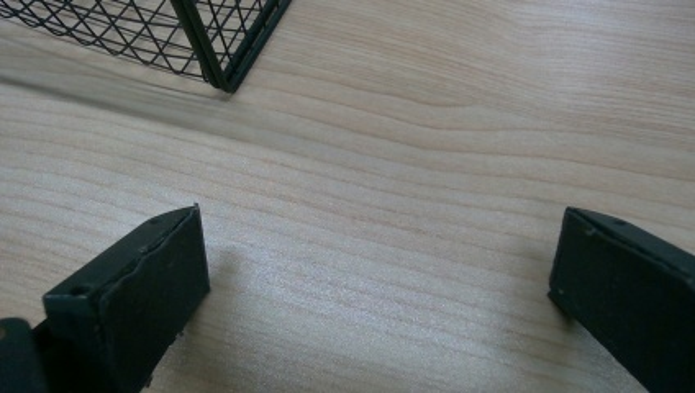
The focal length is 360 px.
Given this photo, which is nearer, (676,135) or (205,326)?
(205,326)

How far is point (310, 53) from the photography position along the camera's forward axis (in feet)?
0.440

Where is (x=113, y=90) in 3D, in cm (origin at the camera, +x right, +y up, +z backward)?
(-8.3, 3.8, -12.6)

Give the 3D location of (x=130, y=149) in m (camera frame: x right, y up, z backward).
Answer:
(-0.070, 0.015, -0.115)

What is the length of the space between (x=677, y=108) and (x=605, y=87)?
0.079 feet

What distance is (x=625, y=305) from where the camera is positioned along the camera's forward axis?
67mm

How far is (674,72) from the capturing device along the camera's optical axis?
13.2cm

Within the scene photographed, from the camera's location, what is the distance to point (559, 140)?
118 millimetres

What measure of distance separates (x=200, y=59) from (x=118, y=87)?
4.1cm

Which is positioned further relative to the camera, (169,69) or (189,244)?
(169,69)

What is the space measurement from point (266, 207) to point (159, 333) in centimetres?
4.7

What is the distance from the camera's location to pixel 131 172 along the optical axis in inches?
4.37

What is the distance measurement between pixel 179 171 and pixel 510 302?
0.341 ft

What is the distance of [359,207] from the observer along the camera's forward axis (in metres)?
0.106

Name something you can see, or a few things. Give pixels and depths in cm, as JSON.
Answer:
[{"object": "bare tabletop", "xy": [426, 148], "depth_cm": 11.5}]

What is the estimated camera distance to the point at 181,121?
12.0 centimetres

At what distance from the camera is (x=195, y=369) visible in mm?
87
